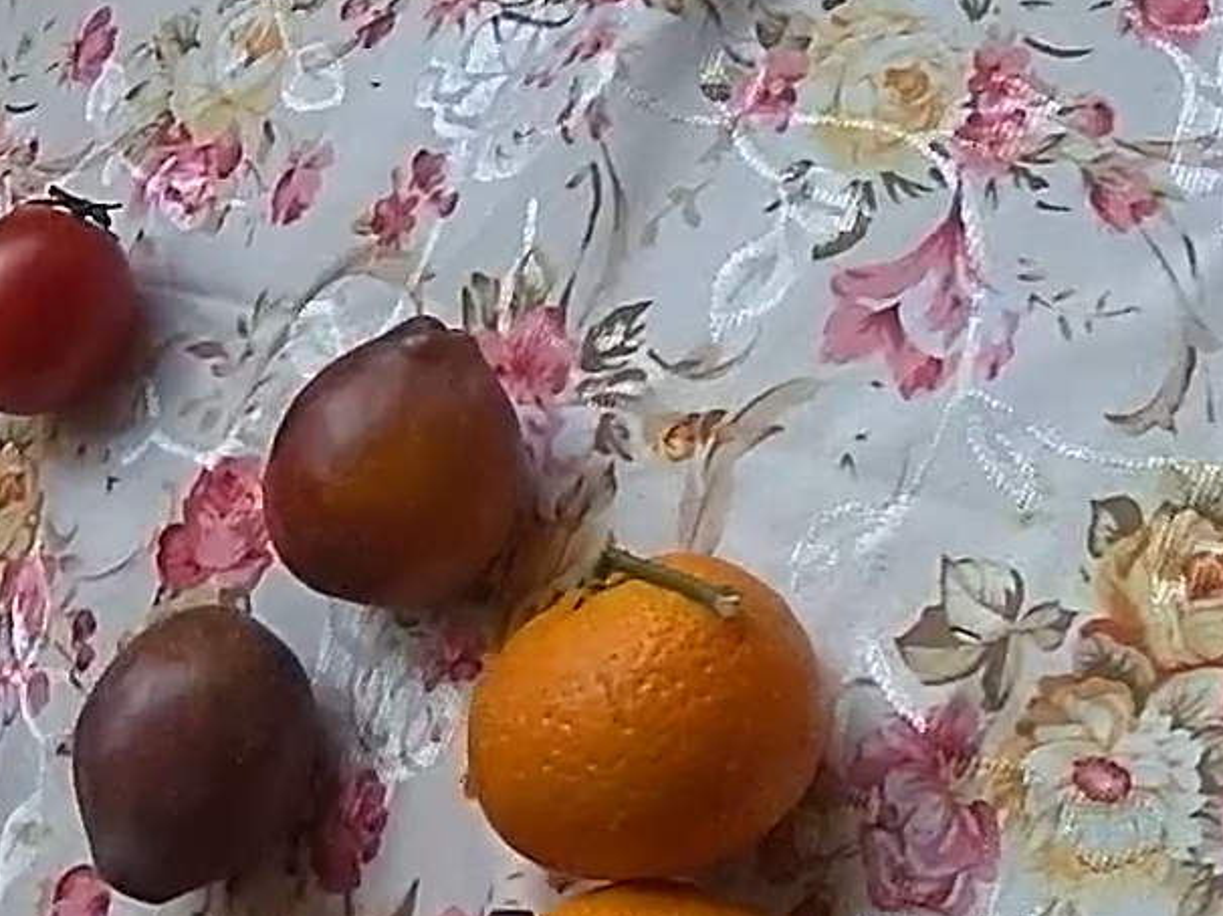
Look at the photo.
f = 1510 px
Question: Measure the width of the small orange near <644, 727> from the image. Tell me briefly.
Answer: I'd say 4.2cm.

Question: From the camera's point of view, which is nearer: the cherry tomato near <39, 299> or the small orange near <644, 727>? Tell me briefly.
Answer: The closer one is the small orange.

